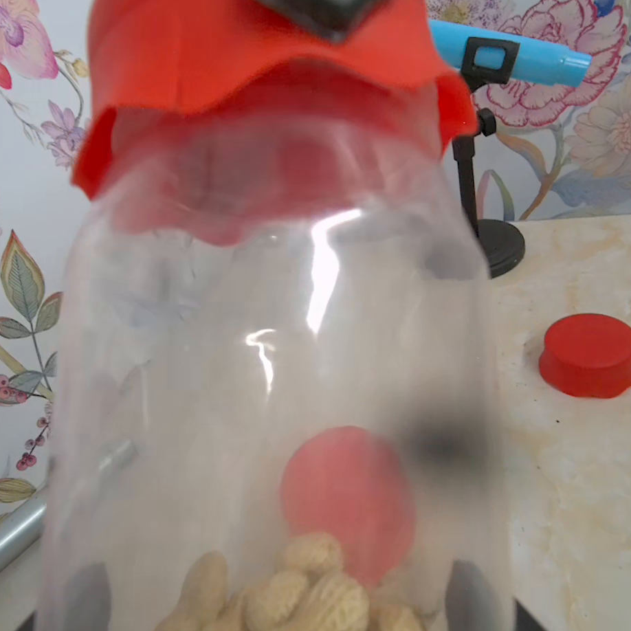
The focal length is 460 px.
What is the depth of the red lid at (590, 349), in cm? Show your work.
True size ≈ 6.9 cm
Edge pixels: (588, 396), (593, 314)
Size in pixels = √((593 - 588)² + (396 - 314)²) = 82 px
Distance = focal length × true size / size in pixels = 460 × 6.9 / 82 = 38.7 cm
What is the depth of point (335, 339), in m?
0.078
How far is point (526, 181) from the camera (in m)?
0.632
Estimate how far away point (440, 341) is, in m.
0.079
